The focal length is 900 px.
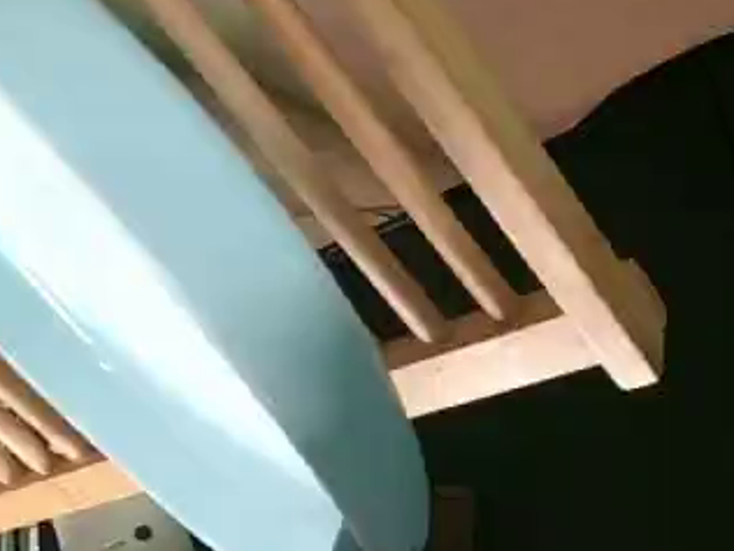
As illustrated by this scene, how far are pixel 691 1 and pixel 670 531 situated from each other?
38.7 centimetres

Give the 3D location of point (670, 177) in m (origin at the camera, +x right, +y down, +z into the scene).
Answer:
(0.237, -0.076, 0.681)

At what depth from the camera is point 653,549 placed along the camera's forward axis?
0.672 metres

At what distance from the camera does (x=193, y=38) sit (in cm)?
19.1

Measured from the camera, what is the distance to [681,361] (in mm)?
667

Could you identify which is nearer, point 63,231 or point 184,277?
point 184,277

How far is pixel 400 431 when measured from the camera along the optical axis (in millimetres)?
129

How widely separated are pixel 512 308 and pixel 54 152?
0.449ft

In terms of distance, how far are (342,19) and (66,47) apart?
4.13 inches

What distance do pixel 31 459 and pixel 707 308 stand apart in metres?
0.494

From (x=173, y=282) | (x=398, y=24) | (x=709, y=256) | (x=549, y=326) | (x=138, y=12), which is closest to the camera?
(x=173, y=282)

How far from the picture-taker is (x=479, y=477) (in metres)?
0.765

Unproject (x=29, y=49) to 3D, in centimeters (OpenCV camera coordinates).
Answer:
(-3.7, -2.5, 10.2)

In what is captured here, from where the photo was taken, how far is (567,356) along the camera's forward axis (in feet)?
0.693

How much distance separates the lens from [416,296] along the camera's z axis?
230mm

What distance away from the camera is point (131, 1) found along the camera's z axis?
23.9 cm

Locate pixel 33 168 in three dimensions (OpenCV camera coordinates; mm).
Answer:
(-61, -20, 172)

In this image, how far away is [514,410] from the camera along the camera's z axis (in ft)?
2.458

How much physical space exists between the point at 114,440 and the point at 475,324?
8.9 centimetres

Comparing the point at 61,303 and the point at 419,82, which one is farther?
the point at 61,303

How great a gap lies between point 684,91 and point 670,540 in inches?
13.52

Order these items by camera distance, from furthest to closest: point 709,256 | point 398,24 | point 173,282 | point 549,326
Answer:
point 709,256, point 549,326, point 398,24, point 173,282

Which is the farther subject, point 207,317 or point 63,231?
point 63,231
